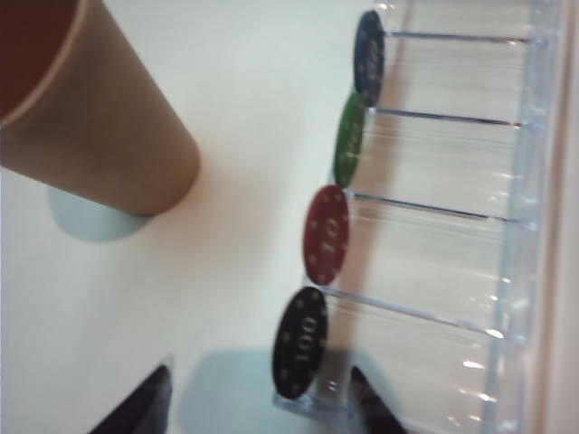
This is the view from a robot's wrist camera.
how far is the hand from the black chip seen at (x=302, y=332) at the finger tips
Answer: 4.8 centimetres
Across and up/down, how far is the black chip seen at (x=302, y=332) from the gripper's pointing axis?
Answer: right 1.1 centimetres; down 2.4 centimetres
